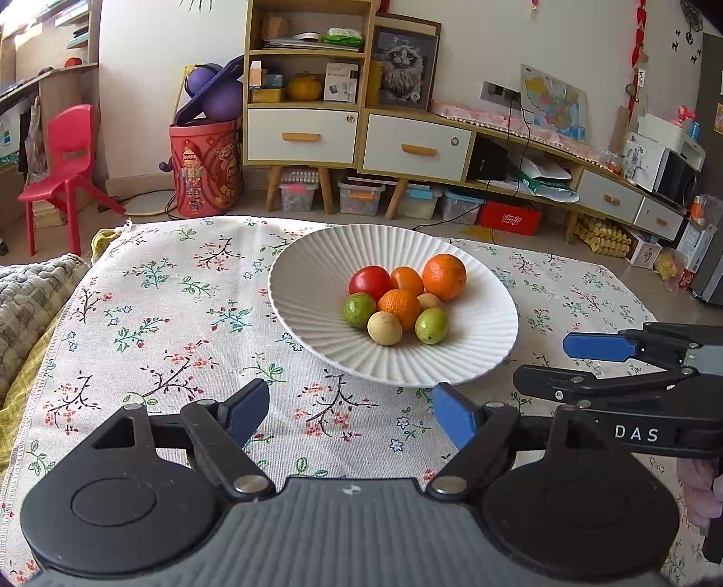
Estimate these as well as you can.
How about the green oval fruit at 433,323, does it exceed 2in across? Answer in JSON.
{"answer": false}
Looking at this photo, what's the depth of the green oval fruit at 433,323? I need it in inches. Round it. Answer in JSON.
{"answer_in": 10}
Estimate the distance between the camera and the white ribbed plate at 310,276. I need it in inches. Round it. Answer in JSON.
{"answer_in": 11}
